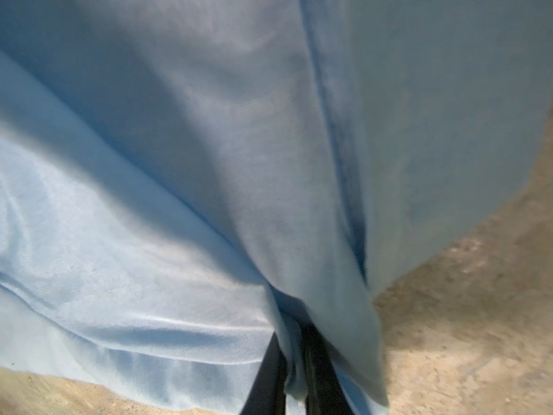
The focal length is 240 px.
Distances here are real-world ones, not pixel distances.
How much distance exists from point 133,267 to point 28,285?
0.220ft

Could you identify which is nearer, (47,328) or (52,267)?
(52,267)

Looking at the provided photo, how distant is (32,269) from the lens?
0.367ft

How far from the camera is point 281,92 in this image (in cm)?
6.1

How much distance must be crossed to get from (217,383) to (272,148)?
3.91 inches

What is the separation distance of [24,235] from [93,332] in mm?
48

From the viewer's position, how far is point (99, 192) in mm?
75

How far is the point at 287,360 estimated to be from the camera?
0.080 m

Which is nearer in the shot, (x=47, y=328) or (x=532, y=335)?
(x=532, y=335)

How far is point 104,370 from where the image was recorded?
0.122 metres

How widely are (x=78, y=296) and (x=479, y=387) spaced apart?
0.159 m

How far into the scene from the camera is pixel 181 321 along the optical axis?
99 mm

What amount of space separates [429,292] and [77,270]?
13.0 cm

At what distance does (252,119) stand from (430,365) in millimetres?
99

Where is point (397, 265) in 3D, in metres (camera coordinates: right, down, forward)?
(0.037, 0.016, 0.070)

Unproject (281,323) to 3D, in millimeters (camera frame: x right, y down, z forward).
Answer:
(2, 39, 86)

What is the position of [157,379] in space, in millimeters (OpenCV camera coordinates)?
(-54, 74, 114)

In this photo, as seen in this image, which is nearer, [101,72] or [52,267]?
[101,72]

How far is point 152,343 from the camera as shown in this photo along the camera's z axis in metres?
0.106

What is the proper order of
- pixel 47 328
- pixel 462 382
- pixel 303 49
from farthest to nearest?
1. pixel 47 328
2. pixel 462 382
3. pixel 303 49

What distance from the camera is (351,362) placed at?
8.6 cm

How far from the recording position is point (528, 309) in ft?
0.206

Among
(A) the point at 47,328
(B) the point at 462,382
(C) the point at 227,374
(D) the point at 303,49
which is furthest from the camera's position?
(A) the point at 47,328
